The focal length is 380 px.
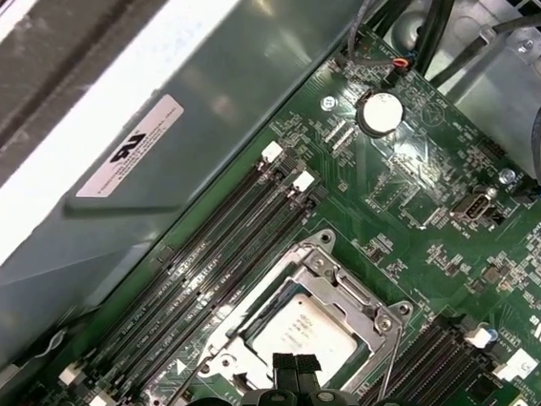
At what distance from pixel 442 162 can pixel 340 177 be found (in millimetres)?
54

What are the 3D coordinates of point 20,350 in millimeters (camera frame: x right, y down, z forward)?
(-106, 63, 156)

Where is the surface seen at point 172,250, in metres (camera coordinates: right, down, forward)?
(-0.052, 0.025, 0.197)

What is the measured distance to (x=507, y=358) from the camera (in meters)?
0.198

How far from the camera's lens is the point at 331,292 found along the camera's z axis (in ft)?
0.625

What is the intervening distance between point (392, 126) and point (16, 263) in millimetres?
170

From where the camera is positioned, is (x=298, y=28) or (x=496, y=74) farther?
(x=496, y=74)

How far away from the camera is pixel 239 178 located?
0.196 metres

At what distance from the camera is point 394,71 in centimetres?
18.6

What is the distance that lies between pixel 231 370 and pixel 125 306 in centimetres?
6.5

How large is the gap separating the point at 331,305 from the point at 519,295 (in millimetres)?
101

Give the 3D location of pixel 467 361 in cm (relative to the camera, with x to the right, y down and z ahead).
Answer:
(10.1, 8.2, 19.2)

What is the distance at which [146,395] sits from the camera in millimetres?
198

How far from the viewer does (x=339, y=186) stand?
0.198 m

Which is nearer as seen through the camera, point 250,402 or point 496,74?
point 250,402

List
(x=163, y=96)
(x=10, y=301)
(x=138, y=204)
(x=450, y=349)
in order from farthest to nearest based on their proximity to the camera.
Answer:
1. (x=450, y=349)
2. (x=138, y=204)
3. (x=10, y=301)
4. (x=163, y=96)

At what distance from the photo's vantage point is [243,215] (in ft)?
0.641

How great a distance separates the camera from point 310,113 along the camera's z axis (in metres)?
0.198

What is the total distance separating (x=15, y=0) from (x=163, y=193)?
0.175m

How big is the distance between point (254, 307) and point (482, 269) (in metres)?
0.122

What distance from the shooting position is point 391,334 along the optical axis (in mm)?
194

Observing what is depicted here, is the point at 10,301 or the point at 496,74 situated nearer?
the point at 10,301

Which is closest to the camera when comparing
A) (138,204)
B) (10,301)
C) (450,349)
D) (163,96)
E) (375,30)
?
(163,96)
